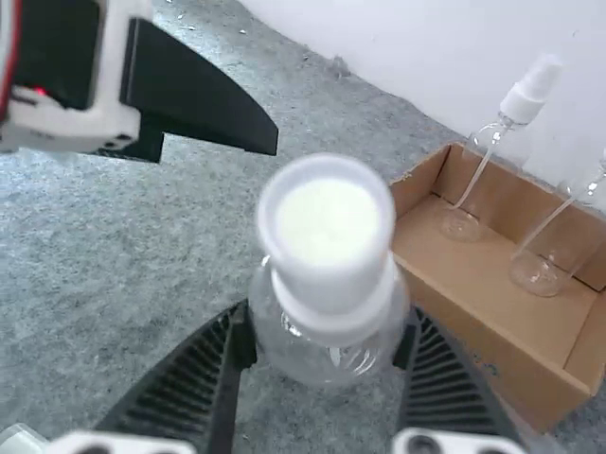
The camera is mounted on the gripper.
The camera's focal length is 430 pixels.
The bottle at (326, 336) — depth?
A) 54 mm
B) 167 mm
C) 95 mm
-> C)
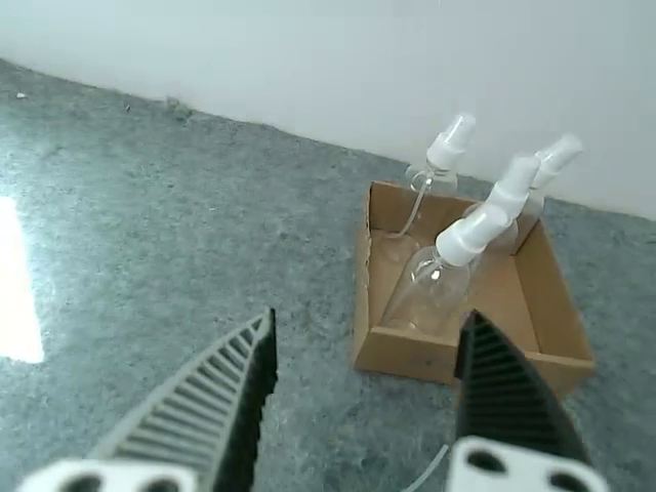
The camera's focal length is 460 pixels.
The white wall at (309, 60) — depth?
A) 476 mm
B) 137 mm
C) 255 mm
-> A)
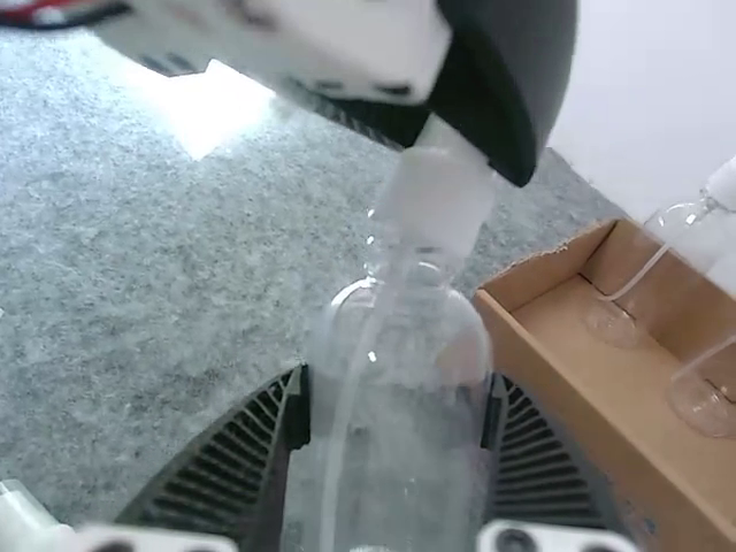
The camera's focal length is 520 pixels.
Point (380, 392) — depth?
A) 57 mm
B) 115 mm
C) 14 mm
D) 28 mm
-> B)
